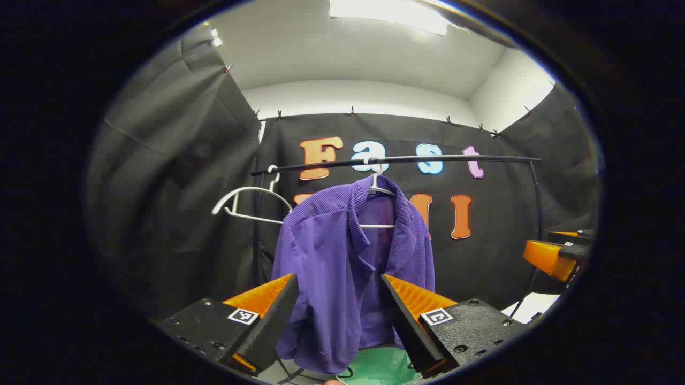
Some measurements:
The actual distance between the purple shirt near (x=348, y=267) and point (x=425, y=213) is close to 0.694 metres.
In camera coordinates, the purple shirt near (x=348, y=267) has a depth of 0.294 metres.
In this image, the depth of point (x=303, y=230) is roughly 0.278 metres.
As the crow flies, point (x=303, y=230) to point (x=235, y=177) is 0.773 metres.
From the lens, point (x=244, y=251) is about 0.811 metres away.
The z-distance from the camera to point (x=346, y=304) is 0.264 metres.
Along the camera's viewing axis, point (x=385, y=127) is 1.018 metres out.
